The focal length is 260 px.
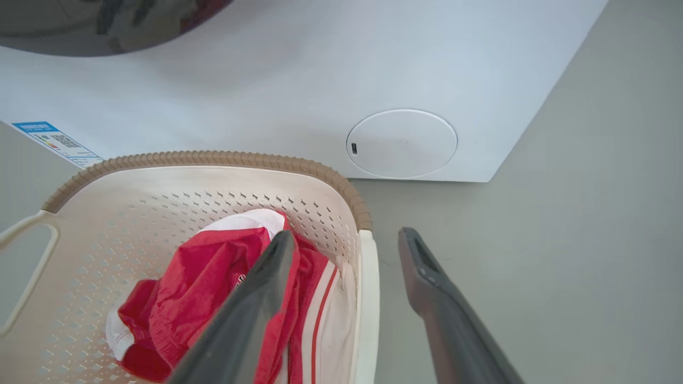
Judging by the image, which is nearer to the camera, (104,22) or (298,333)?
(104,22)

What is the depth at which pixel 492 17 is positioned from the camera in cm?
14.6

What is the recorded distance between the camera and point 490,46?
0.161 meters

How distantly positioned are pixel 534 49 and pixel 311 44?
14.1 centimetres

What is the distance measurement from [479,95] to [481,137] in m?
0.054

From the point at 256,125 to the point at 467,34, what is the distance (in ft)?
0.622

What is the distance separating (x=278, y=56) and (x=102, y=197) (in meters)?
0.202

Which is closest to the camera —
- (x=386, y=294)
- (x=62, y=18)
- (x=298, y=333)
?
(x=62, y=18)

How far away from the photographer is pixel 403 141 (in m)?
0.255

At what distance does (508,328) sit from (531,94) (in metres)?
0.222

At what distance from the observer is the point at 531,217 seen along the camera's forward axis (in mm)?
304

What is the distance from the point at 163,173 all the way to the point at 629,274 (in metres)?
0.466

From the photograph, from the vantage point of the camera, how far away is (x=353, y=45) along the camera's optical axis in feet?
0.562

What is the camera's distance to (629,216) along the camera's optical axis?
285mm

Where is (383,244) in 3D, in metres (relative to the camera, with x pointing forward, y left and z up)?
(0.315, -0.051, -0.063)

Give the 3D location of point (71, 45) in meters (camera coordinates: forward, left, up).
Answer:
(0.159, 0.173, 0.095)

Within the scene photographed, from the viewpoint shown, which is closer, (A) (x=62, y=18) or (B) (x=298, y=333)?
(A) (x=62, y=18)

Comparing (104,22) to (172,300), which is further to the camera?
(172,300)

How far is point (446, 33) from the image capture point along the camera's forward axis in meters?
0.157

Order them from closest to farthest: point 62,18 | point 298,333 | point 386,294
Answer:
point 62,18, point 298,333, point 386,294

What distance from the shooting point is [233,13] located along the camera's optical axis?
15.6 centimetres

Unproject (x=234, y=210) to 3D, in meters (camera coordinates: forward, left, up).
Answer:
(0.251, 0.101, -0.018)

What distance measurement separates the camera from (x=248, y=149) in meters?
0.297
